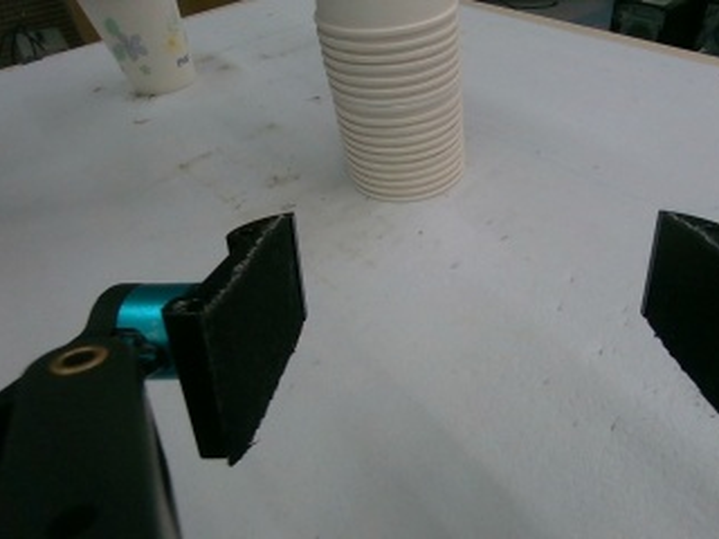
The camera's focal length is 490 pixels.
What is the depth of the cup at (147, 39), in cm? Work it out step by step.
Physical span ≈ 5.8 cm
Edges: (111, 50), (183, 29)
Apparent span = sqrt((183 - 111)^2 + (50 - 29)^2) = 75 px
Depth = focal length * physical span / apparent span = 490 * 5.8 / 75 = 37.9 cm
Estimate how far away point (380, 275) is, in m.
0.240
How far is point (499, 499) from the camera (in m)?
0.161
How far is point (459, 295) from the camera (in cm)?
22.8
